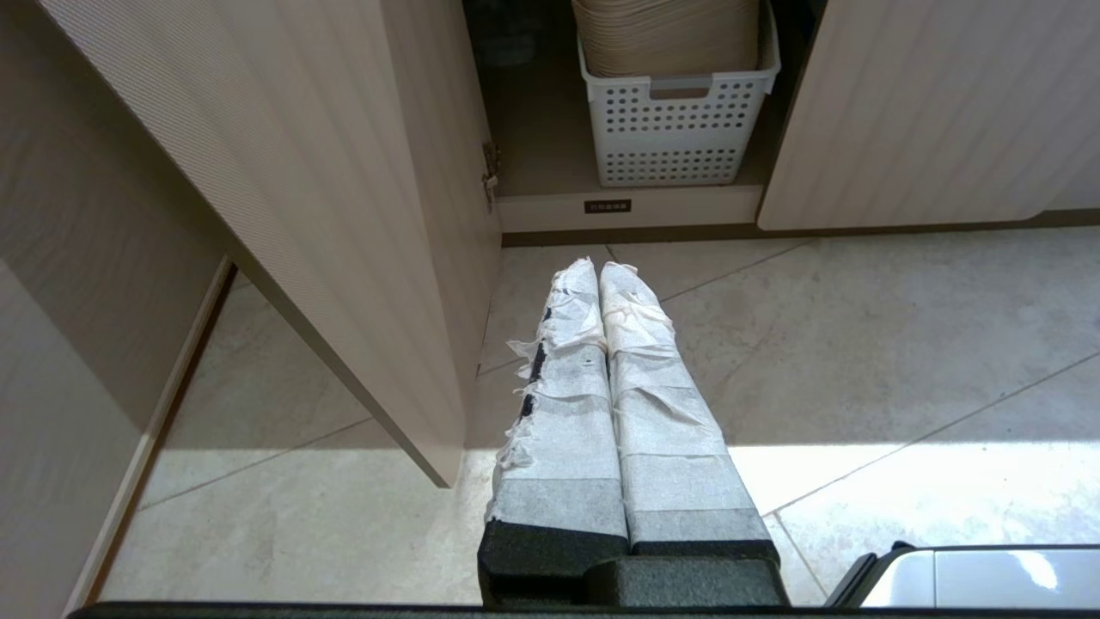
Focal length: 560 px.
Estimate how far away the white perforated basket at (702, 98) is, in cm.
74.4
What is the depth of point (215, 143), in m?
0.257
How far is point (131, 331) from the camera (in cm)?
76.7
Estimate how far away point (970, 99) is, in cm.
65.8
